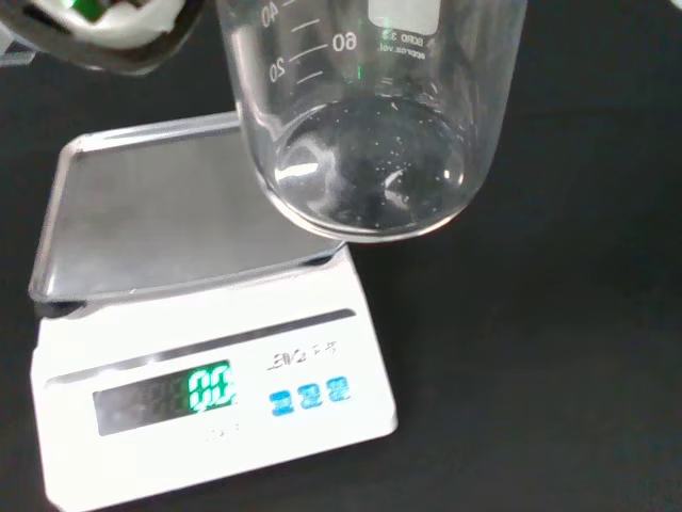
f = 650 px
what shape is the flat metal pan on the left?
rectangular with rounded corners
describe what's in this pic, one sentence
A clear glass beaker is in view close to a white digital scale with a metal pan and a lit green display, against a dark background.
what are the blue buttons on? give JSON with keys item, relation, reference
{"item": "blue buttons", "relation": "on", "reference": "white digital scale"}
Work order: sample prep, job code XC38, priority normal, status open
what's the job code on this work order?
The job code is XC38.
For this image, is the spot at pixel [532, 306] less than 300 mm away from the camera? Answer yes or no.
no
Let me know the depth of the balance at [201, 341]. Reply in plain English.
368 mm, roughly.
